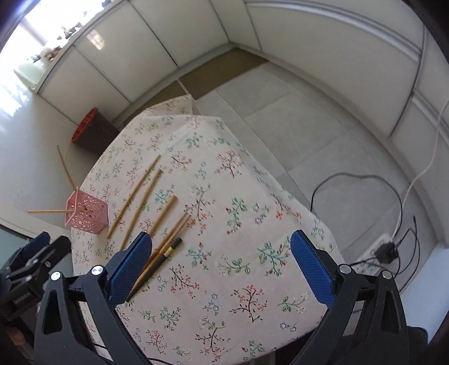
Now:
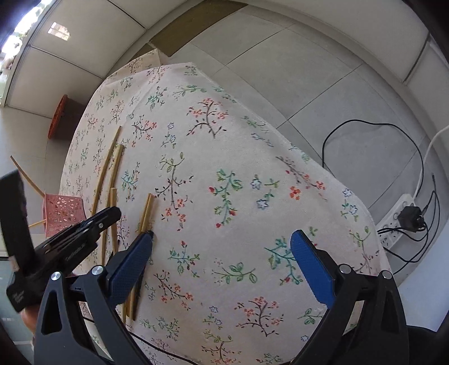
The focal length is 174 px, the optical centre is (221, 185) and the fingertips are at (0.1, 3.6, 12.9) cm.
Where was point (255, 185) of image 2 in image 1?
[255, 209]
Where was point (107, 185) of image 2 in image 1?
[140, 197]
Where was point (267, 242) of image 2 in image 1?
[259, 245]
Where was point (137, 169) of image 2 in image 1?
[171, 189]
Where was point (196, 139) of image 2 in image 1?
[221, 176]
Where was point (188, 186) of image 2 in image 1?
[211, 205]
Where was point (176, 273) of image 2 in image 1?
[190, 266]
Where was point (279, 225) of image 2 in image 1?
[267, 234]
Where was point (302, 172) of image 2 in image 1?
[286, 205]
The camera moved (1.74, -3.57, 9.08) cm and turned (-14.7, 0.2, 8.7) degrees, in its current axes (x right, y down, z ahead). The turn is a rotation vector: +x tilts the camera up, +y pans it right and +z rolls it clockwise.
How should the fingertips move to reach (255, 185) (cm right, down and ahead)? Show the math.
In image 1: (255, 209)
Lens distortion: small
Without the rotation = (255, 209) rotated by (14.7, -0.2, -8.7) degrees = (254, 159)
Disparity in y = 159 - 185 = -26 px
Pixels from centre = 159 - 185 = -26 px
Depth = (focal length * move down - pixels from centre * move ahead) / disparity = (174 * (-3.57) - (-26) * 9.08) / (-26) = (-621.18 - (-236.08)) / (-26) = -385.1 / (-26) = 14.8 cm
Right of the camera = (x - centre x) * depth / focal length = (255 - 221) * 14.8 / 174 = 2.9 cm
Down from the camera = (y - centre y) * depth / focal length = (185 - 185) * 14.8 / 174 = 0.0 cm
From the fingertips = (right, down, depth) - fingertips = (2.9, 0.0, 14.8) - (0.1, 3.6, 12.9) = (2.8, -3.6, 1.9) cm
Between the fingers? no
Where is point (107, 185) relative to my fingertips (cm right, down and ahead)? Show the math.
In image 1: (140, 197)
Lens distortion: too large to triangulate
Estimated depth ≈ 24.8 cm
Right of the camera ≈ -19.4 cm
Down from the camera ≈ 0.0 cm
From the fingertips = (right, down, depth) - fingertips = (-19.4, 0.0, 24.8) - (0.1, 3.6, 12.9) = (-19.5, -3.6, 11.9) cm
Between the fingers? no
